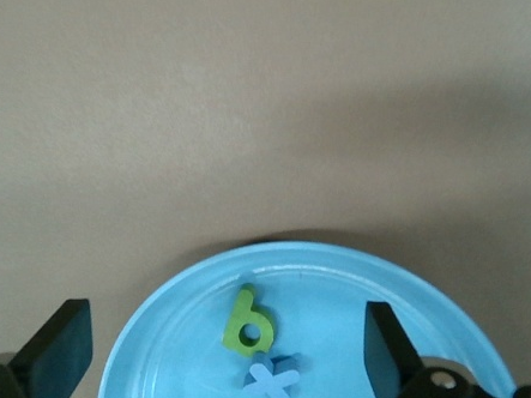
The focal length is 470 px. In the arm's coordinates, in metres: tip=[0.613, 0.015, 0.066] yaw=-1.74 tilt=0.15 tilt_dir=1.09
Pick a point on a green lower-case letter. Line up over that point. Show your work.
Green lower-case letter: at (248, 320)
Where the gripper would land: (254, 273)
Gap right in the image ≈ -0.003 m
Gap up in the image ≈ -0.023 m
Image right, in the arm's axes = (cos(yaw), sin(yaw)) = (cos(-1.74), sin(-1.74)) = (-0.168, -0.986)
Image up, in the arm's axes = (-sin(yaw), cos(yaw)) = (0.986, -0.168)
Move = gap right * image right + gap up * image up = -0.003 * (-0.168, -0.986) + (-0.023) * (0.986, -0.168) = (-0.022, 0.007) m
New position = tip + move = (0.613, 0.015) + (-0.022, 0.007) = (0.591, 0.022) m
Length of the move = sqrt((-0.022)^2 + 0.007^2) = 0.023 m
Lined up to begin with (within 0.02 m)? 0.023 >= 0.02, so no
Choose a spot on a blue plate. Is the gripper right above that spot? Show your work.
Blue plate: at (157, 373)
Where the gripper would land: (254, 273)
Gap right in the image ≈ -0.052 m
Gap up in the image ≈ -0.053 m
Image right, in the arm's axes = (cos(yaw), sin(yaw)) = (cos(-1.74), sin(-1.74)) = (-0.168, -0.986)
Image up, in the arm's axes = (-sin(yaw), cos(yaw)) = (0.986, -0.168)
Move = gap right * image right + gap up * image up = -0.052 * (-0.168, -0.986) + (-0.053) * (0.986, -0.168) = (-0.044, 0.060) m
New position = tip + move = (0.613, 0.015) + (-0.044, 0.060) = (0.569, 0.075) m
Length of the move = sqrt((-0.044)^2 + 0.060^2) = 0.074 m
Lined up (within 0.02 m)? 0.074 >= 0.02, so no
